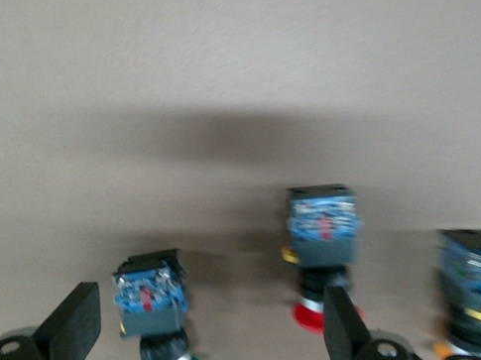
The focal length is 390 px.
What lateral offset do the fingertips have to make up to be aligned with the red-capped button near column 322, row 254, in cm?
It comes to 5.5 cm right.
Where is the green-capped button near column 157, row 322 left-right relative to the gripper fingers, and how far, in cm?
Best guess: 3.5 cm left.
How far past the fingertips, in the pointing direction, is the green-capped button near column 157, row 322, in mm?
47 mm ahead.
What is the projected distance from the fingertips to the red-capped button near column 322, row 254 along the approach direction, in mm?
40 mm in the pointing direction.
